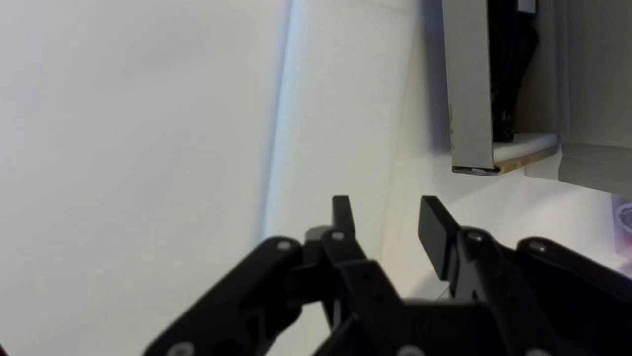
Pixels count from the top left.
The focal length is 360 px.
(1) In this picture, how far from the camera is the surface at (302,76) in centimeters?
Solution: 30.1
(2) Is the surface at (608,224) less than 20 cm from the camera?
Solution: nope
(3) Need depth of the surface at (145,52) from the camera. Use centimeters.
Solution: 25.6
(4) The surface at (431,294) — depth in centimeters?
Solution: 37.9
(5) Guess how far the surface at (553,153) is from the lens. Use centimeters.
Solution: 35.3
